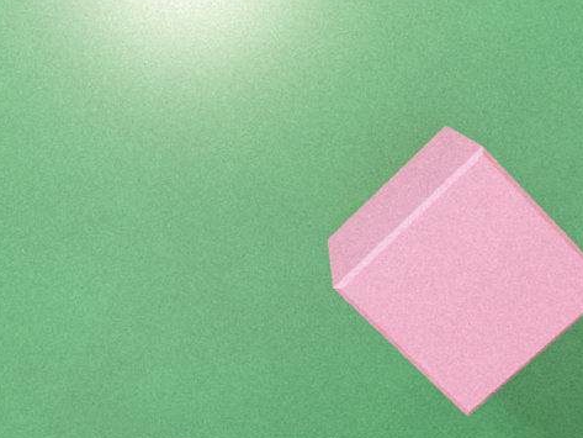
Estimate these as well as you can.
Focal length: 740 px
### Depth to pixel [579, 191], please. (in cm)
Roughly 25.6 cm from the viewpoint.

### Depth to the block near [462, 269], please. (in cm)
Roughly 20.5 cm from the viewpoint.

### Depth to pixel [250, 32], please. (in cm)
Roughly 24.6 cm from the viewpoint.

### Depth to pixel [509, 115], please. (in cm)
Roughly 25.1 cm from the viewpoint.

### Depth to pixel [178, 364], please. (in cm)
Roughly 27.3 cm from the viewpoint.

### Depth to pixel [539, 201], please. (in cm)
Roughly 25.7 cm from the viewpoint.

